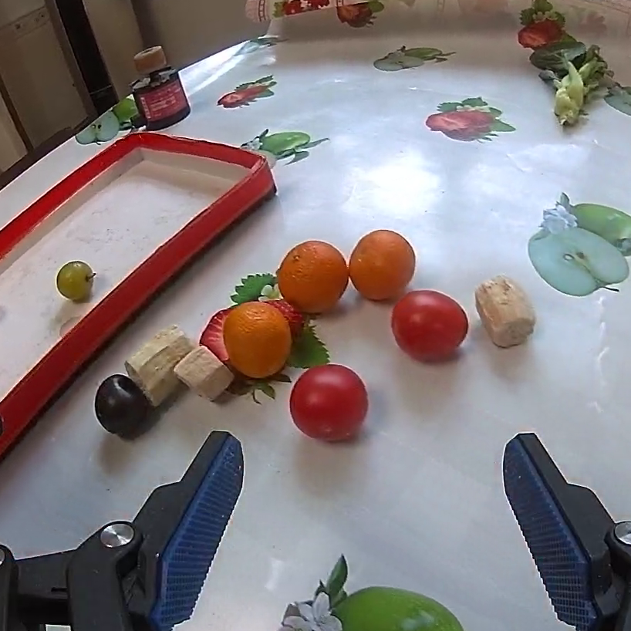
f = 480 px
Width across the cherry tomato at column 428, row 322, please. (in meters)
0.03 m
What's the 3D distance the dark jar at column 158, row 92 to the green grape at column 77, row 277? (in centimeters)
28 cm
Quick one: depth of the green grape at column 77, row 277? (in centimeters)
27 cm
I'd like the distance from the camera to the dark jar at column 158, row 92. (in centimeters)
44 cm
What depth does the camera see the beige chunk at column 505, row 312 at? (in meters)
0.21 m
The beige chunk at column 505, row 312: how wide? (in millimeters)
24 mm
